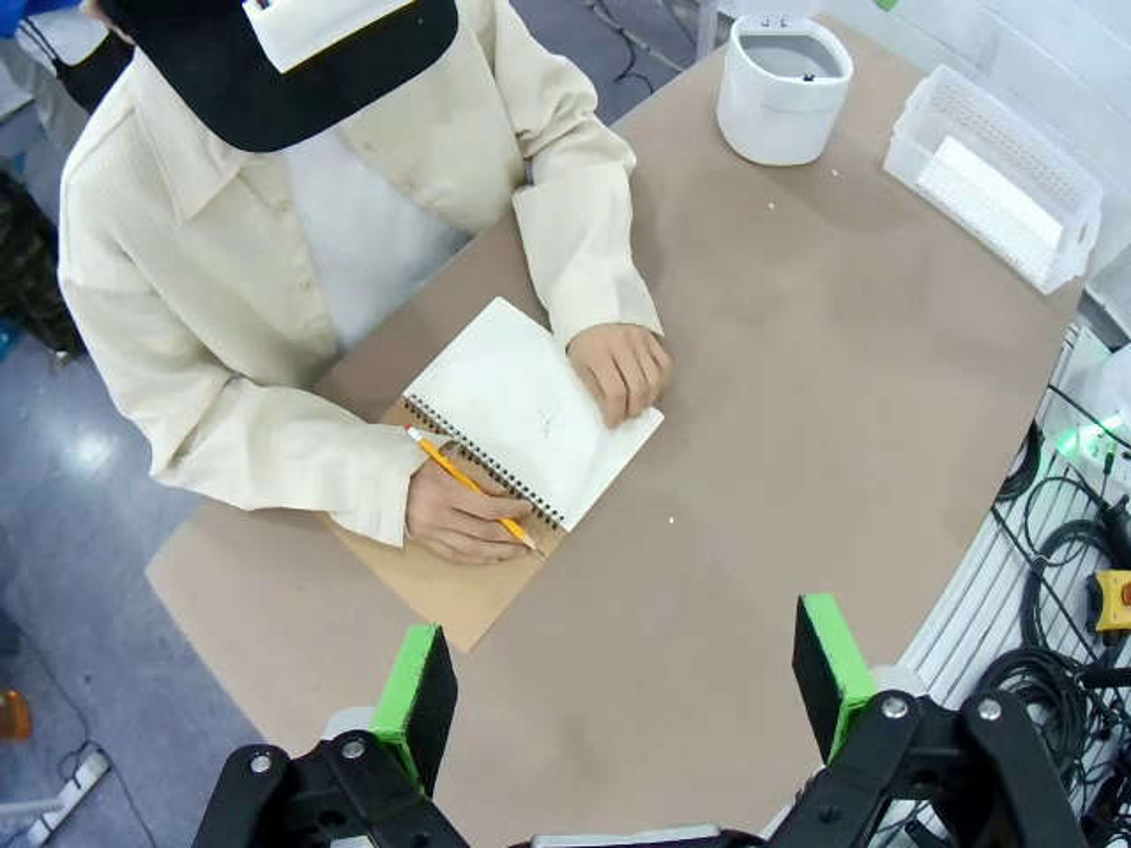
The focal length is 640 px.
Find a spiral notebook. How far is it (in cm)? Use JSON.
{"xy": [520, 423], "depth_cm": 58.8}
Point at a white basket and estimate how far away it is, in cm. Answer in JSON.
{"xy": [964, 151], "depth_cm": 69.3}
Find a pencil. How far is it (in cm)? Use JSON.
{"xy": [430, 449], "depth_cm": 53.1}
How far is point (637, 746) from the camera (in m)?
0.493
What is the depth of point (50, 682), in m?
1.301
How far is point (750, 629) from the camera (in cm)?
52.1
